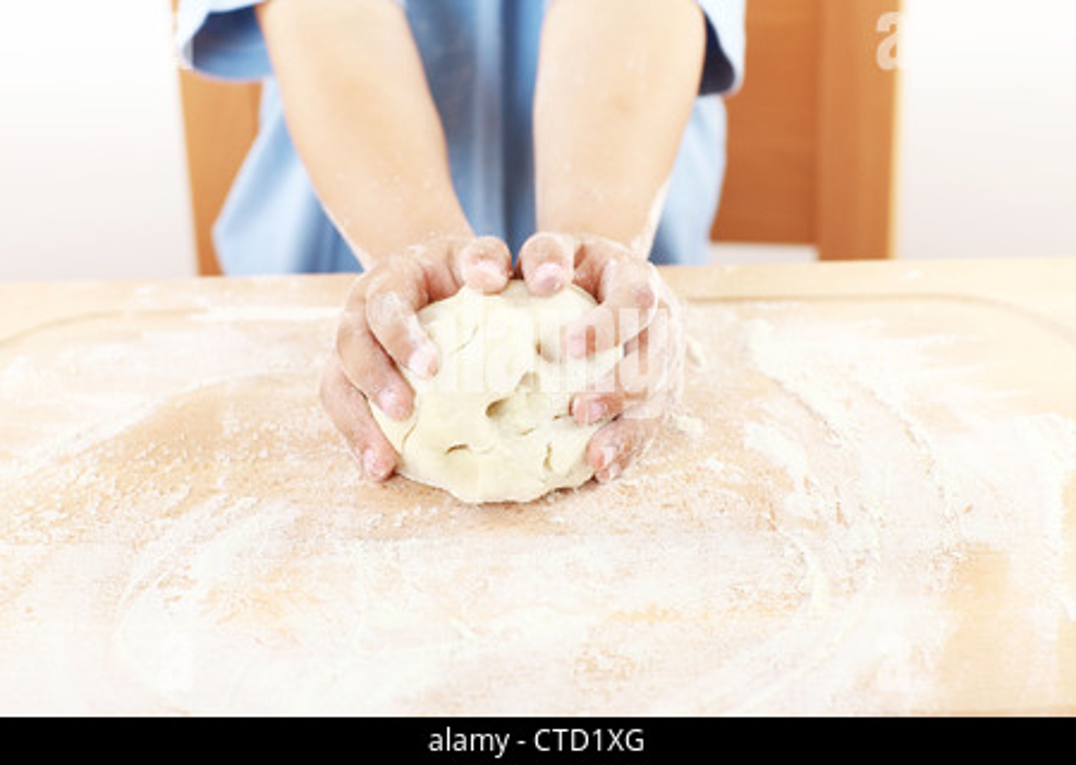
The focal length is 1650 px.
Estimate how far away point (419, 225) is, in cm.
78.3
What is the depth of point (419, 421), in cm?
68.6
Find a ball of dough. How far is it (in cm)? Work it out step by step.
Pixel: (498, 398)
Edges: (457, 496), (541, 297)
Size in pixels = sqrt((541 - 457)^2 + (496 - 297)^2) = 216 px
Physical size ≈ 9.0 cm
Depth = focal length * physical size / size in pixels = 1650 * 9.0 / 216 = 68.8 cm
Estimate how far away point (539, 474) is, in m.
0.68
